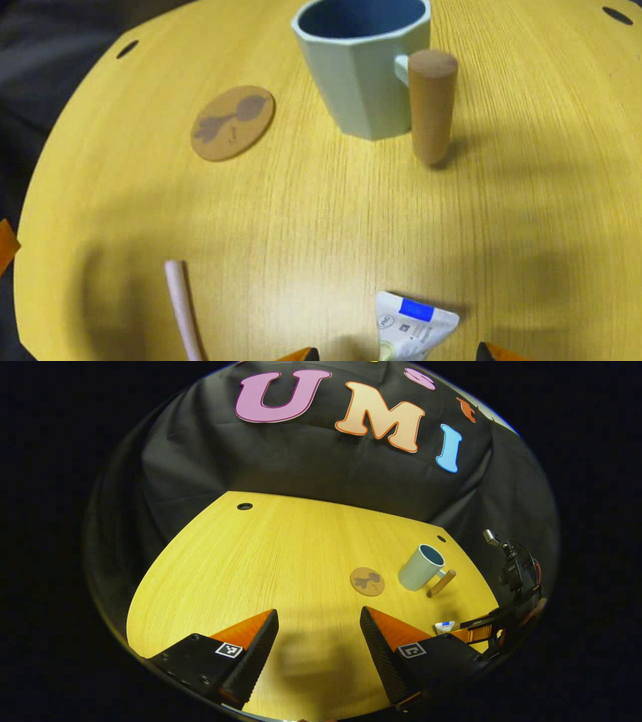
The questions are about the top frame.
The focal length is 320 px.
the spot at [267, 145] to the spot at [357, 327] dist (centimeters): 15
camera-to-spot at [267, 145] distance (centimeters): 22
range to the spot at [289, 129] (centimeters): 22
the spot at [188, 259] depth (centimeters): 20
the spot at [174, 85] compared to the spot at [357, 327], nearer: spot at [357, 327]
the spot at [316, 268] z-depth (centimeters): 17
distance camera to the spot at [548, 80] (centimeters): 19
Euclidean distance the spot at [174, 85] to the spot at [289, 129] (centimeters): 18
